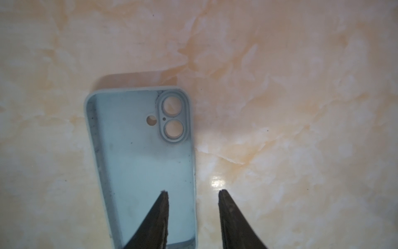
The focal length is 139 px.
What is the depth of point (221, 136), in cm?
12.3
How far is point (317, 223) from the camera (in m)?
0.16
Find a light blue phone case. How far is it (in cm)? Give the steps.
Position in the image: (142, 161)
Edge pixels: (98, 173), (195, 165)
Apparent size = sqrt((195 - 98)**2 + (173 - 165)**2) = 97 px
Real size ~ 8.0 cm
Distance from the camera = focal length * real size / apparent size = 139 * 8.0 / 97 = 11.5 cm
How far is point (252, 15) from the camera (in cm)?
10.6
